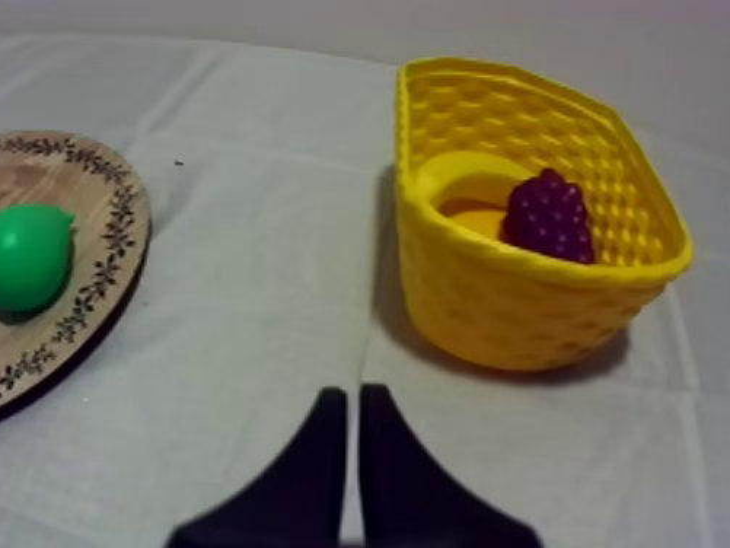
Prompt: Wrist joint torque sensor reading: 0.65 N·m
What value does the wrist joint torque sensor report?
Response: The wrist joint torque sensor reports 0.65 N·m.

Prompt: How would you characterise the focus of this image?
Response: The image is somewhat soft, with limited fine detail.

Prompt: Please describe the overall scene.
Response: A yellow basket stands on a surface covered with a white cloth and holds a purple bunch of grapes and a yellow curved object. To the left, a round wooden plate with a dark leafy border holds a green, rounded object. The dark tips of a gripper are visible at the bottom of the view.

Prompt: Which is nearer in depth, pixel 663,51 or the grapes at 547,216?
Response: The grapes at 547,216

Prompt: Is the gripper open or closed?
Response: The gripper appears to be closed or very nearly closed, as its two fingertips are almost touching.

